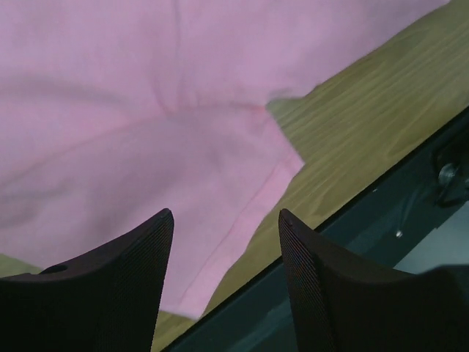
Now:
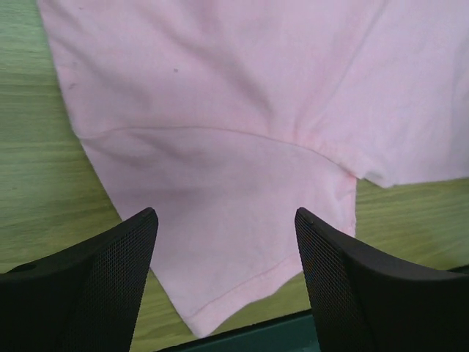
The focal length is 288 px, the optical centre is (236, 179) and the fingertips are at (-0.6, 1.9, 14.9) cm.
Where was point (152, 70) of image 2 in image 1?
out of view
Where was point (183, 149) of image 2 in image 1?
[54, 184]
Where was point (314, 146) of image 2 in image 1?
[190, 103]
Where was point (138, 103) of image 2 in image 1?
out of view
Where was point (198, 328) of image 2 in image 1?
[190, 313]
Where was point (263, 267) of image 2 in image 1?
[219, 234]
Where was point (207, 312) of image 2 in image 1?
[190, 296]
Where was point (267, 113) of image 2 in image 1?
[116, 103]
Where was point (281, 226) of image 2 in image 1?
[212, 192]
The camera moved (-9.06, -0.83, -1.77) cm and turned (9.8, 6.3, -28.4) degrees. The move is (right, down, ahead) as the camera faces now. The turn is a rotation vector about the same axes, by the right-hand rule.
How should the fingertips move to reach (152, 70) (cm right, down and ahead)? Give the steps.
Same point in image 1: out of view, so can't triangulate
Estimated depth ~ 16.1 cm
Right of the camera = (x - centre x) * depth / focal length = (152 - 236) * 16.1 / 288 = -4.7 cm
Down from the camera = (y - centre y) * depth / focal length = (70 - 179) * 16.1 / 288 = -6.1 cm
From the fingertips = (right, down, depth) - fingertips = (-4.7, -6.1, 16.1) - (-0.6, 1.9, 14.9) = (-4.1, -8.0, 1.2) cm
Between the fingers? no
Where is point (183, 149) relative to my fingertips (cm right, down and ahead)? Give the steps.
Same point in image 1: (54, 184)
Lens distortion: small
With the camera's turn undone = (54, 184) rotated by (-9.8, -6.3, 28.4) degrees = (19, 132)
Shift in x = 19 - 183 = -164 px
Pixels from centre = 19 - 236 = -217 px
Depth = (focal length * move right - pixels from centre * move ahead) / shift = (288 * (-9.06) - (-217) * (-1.77)) / (-164) = (-2609.28 - 384.09) / (-164) = -2993.37 / (-164) = 18.3 cm
Right of the camera = (x - centre x) * depth / focal length = (183 - 236) * 18.3 / 288 = -3.4 cm
Down from the camera = (y - centre y) * depth / focal length = (149 - 179) * 18.3 / 288 = -1.9 cm
From the fingertips = (right, down, depth) - fingertips = (-3.4, -1.9, 18.3) - (-0.6, 1.9, 14.9) = (-2.8, -3.8, 3.4) cm
Between the fingers? no
